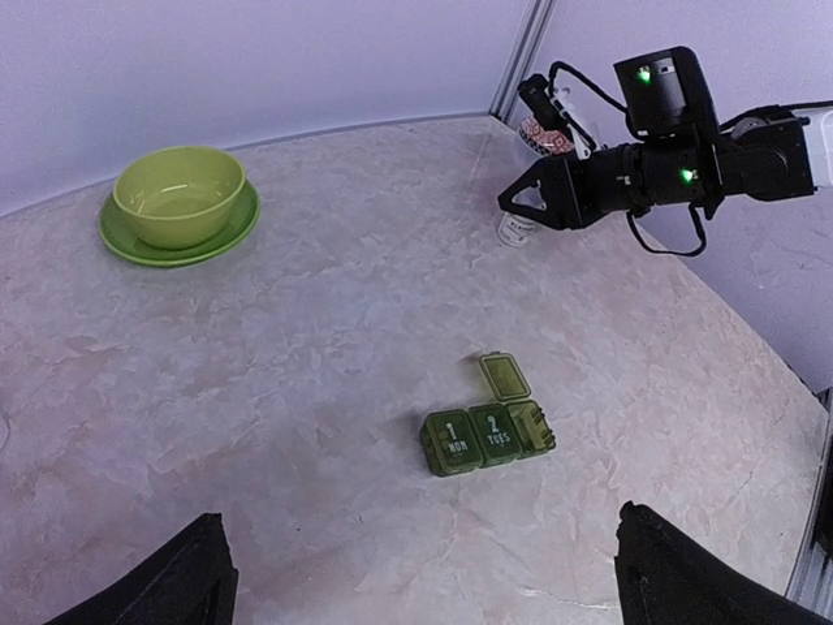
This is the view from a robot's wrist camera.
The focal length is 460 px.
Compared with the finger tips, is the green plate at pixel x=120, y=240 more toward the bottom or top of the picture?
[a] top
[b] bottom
a
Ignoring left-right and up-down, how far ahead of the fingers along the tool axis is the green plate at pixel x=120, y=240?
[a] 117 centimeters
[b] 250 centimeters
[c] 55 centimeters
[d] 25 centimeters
d
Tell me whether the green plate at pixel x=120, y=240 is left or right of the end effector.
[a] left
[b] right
a
